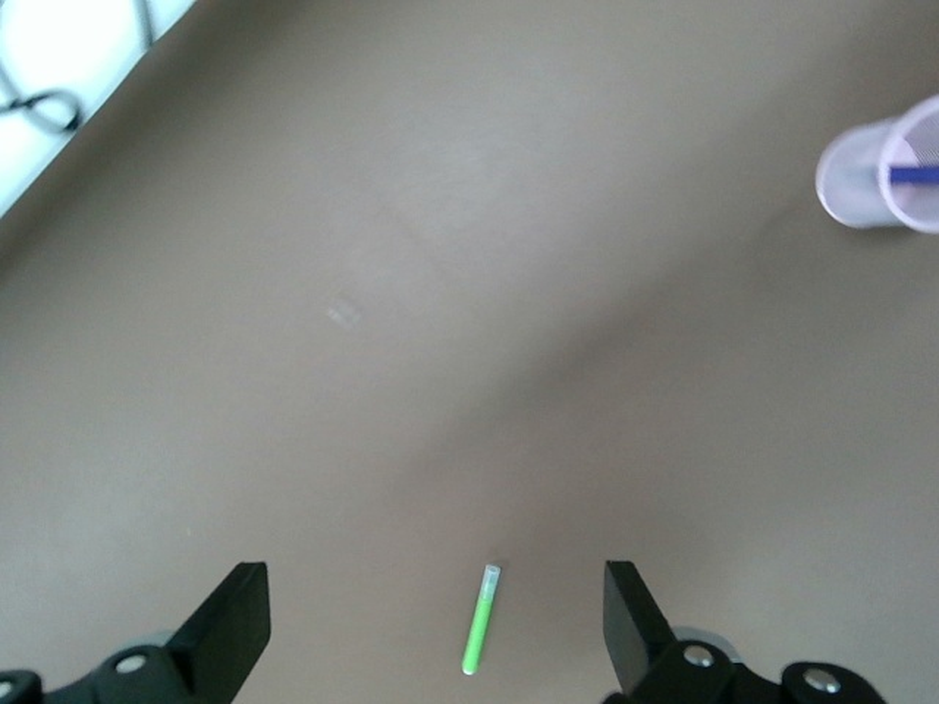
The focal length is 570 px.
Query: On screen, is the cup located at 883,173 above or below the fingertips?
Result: above
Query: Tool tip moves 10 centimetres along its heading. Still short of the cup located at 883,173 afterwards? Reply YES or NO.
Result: YES
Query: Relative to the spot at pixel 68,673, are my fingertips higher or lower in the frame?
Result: higher
